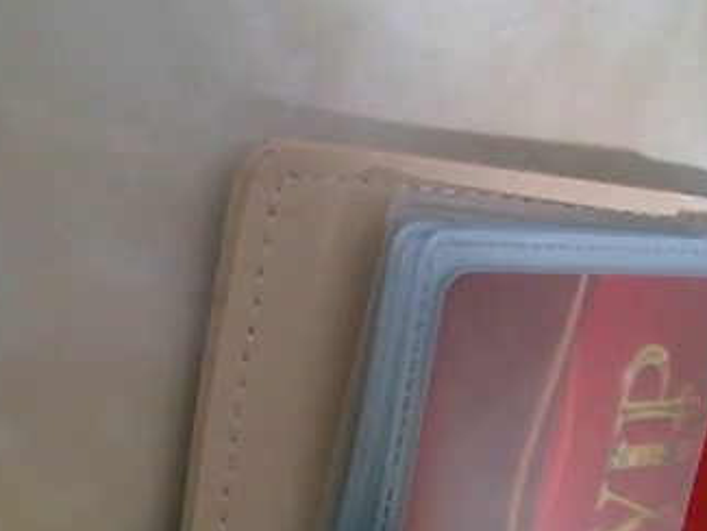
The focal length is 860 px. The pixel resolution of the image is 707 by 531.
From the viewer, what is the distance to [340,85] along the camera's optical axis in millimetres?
87

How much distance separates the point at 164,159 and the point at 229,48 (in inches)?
0.48

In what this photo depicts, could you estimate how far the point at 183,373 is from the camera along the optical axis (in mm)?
86

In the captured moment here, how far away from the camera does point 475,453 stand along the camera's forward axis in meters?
0.097

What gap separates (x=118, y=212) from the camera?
78 millimetres

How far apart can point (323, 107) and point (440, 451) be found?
0.039 metres

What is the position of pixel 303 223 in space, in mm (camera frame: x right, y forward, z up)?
(-5, 85, 4)

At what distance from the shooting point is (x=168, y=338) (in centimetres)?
8.4

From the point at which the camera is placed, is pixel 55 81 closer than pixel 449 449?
Yes

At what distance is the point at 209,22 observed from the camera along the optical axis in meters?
0.079

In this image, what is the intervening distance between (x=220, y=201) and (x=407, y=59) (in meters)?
0.025

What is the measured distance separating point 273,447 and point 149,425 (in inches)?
0.51

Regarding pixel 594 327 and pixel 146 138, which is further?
pixel 594 327

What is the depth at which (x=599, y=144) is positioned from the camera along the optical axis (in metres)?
0.109

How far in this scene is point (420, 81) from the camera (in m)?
0.093

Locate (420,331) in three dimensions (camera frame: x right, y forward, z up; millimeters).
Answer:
(7, 90, -7)

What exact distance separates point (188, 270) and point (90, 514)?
0.088 feet

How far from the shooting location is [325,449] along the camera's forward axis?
9.2 centimetres

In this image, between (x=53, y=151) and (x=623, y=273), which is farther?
(x=623, y=273)

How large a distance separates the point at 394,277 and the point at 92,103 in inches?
1.34

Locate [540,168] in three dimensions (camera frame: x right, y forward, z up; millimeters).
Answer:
(22, 105, 11)
